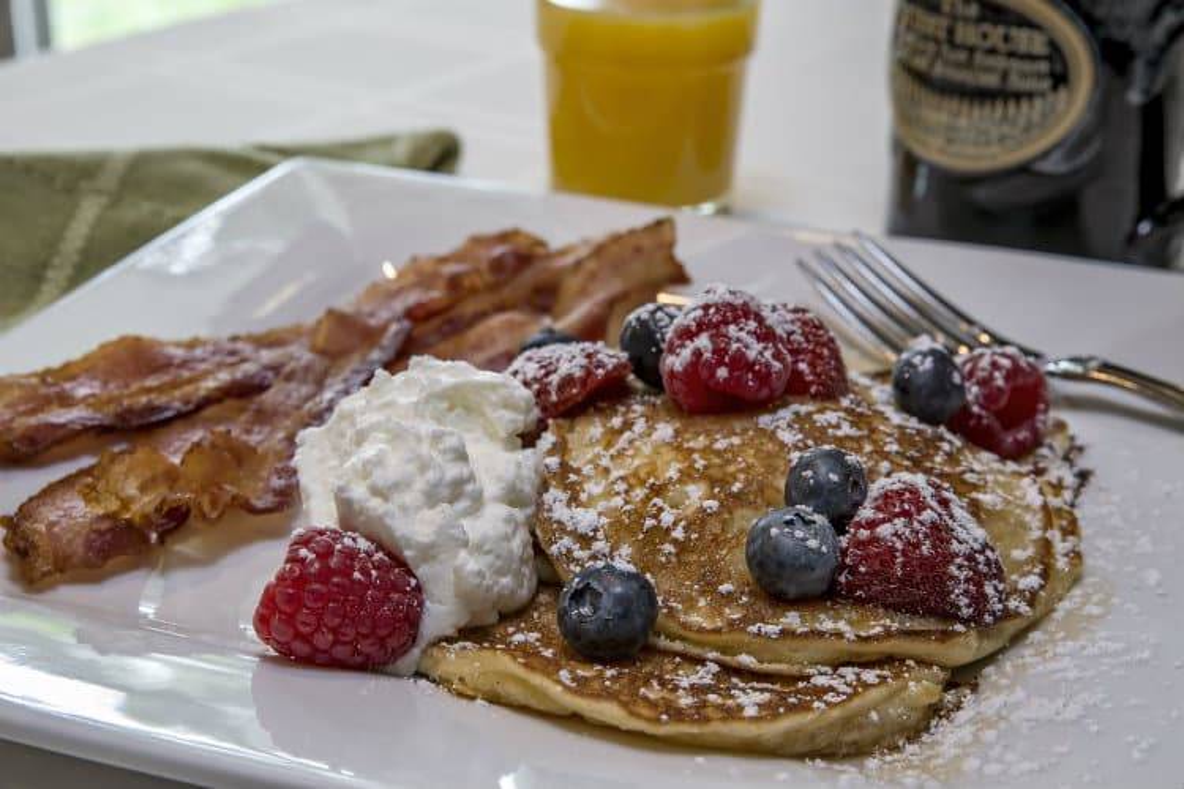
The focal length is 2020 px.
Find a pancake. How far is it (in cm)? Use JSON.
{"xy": [741, 477], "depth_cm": 31.0}
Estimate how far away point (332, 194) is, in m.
0.421
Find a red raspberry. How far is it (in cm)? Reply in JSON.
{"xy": [921, 554], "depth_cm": 28.8}
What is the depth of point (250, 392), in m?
0.353
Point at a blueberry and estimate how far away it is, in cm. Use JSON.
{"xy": [608, 613], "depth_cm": 28.1}
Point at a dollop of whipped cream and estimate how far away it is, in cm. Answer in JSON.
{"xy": [434, 486], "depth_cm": 30.0}
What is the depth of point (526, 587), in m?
0.301
